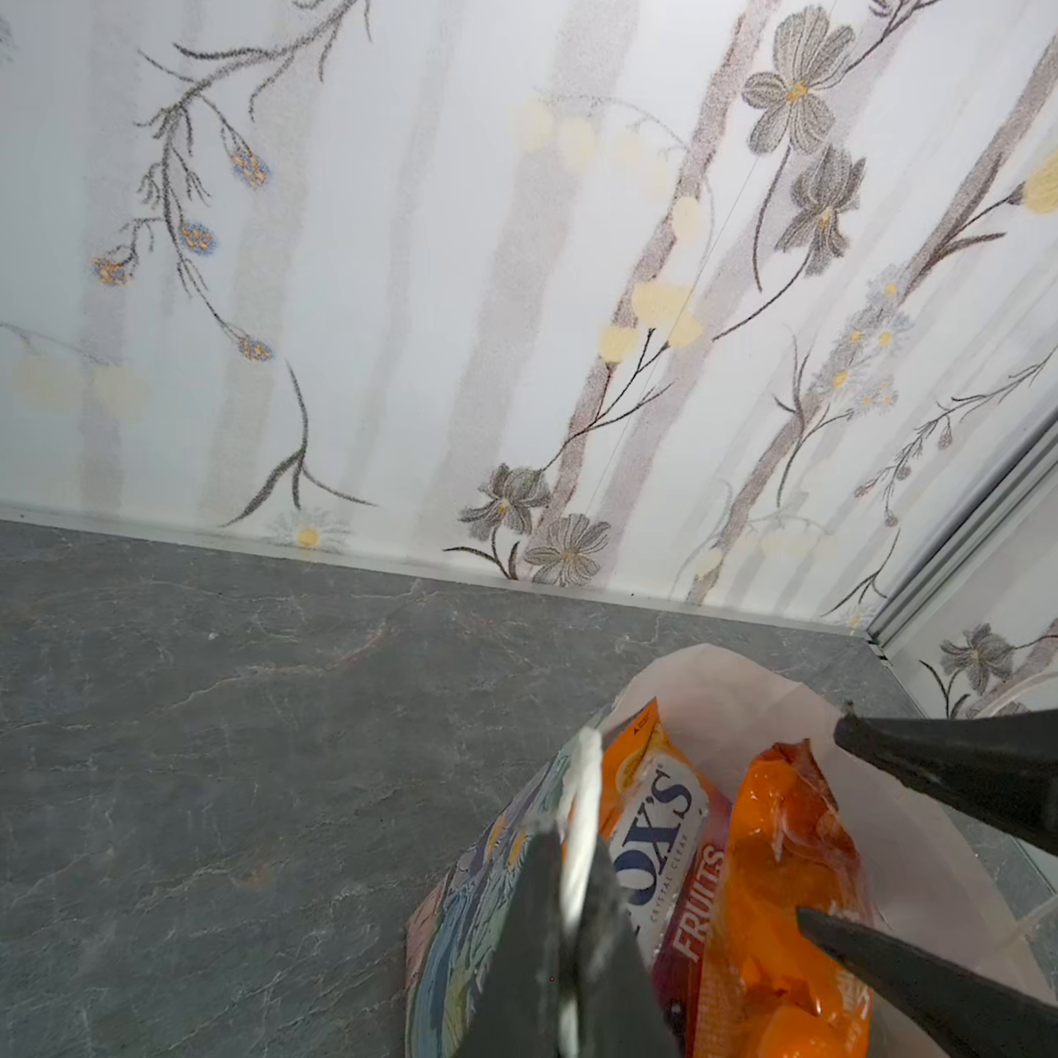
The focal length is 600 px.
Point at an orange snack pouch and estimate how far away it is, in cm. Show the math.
Location: (787, 1004)
Endpoints: (718, 898), (867, 900)
Span in the image = √((867 - 718)² + (900 - 898)²) = 149 px
Real span ≈ 4.8 cm
Depth = focal length × real span / span in the image = 600 × 4.8 / 149 = 19.3 cm
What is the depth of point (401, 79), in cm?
41.2
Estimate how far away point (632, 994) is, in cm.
6.1
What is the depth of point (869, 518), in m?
0.841
